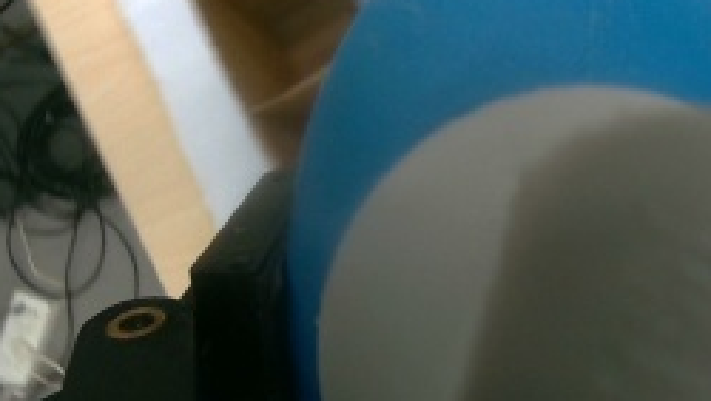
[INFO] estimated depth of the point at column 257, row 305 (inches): 3
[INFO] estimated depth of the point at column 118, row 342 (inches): 3
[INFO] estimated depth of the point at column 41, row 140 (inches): 58
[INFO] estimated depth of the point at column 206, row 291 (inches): 3
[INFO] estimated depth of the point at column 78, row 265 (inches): 58
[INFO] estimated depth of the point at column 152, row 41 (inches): 23
